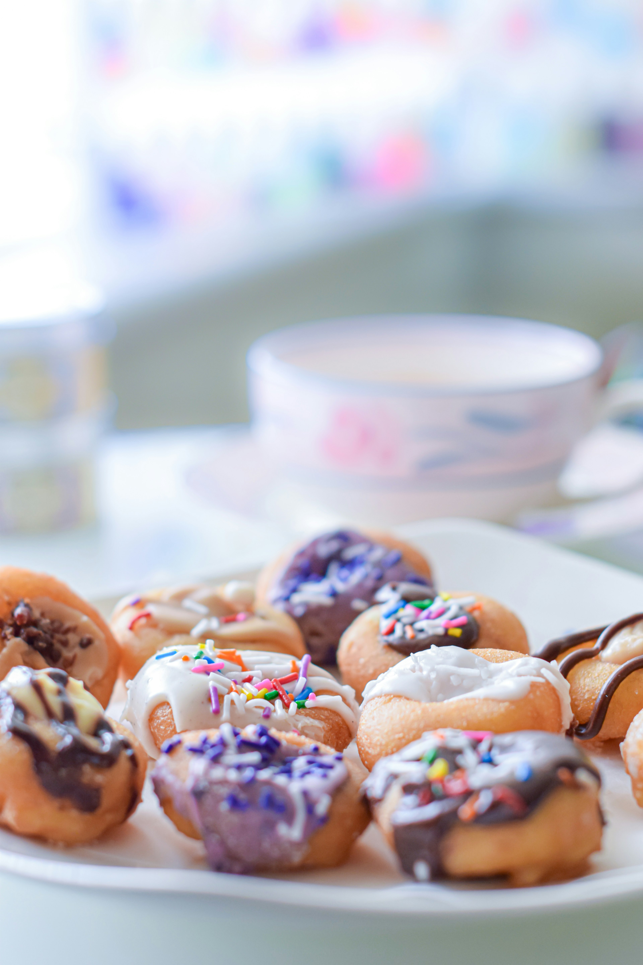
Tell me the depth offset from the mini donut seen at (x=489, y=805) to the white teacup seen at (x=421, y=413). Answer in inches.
7.4 inches
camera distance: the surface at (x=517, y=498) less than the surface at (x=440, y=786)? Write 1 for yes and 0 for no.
0
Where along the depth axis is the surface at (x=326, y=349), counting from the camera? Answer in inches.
21.8 inches
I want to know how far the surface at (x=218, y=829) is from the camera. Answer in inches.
11.7 inches
